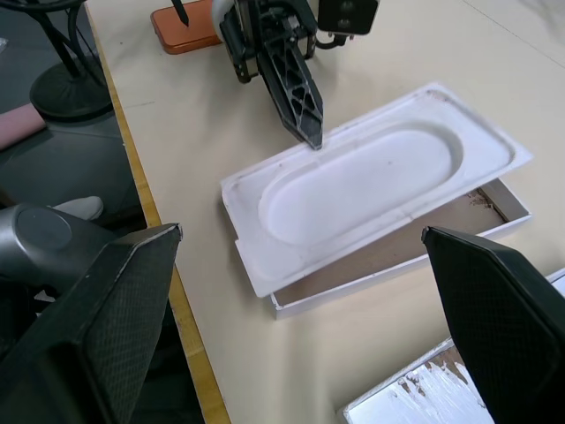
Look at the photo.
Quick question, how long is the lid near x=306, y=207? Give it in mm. 185
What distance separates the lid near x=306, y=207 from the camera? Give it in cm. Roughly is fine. 22
